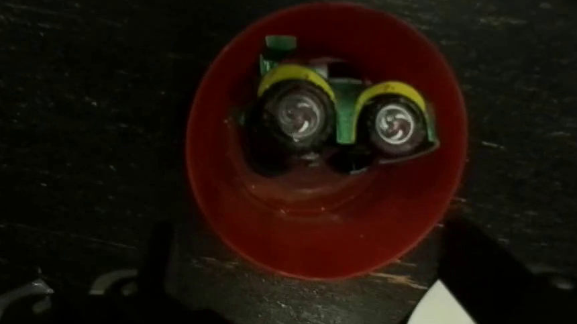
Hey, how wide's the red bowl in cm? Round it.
12 centimetres
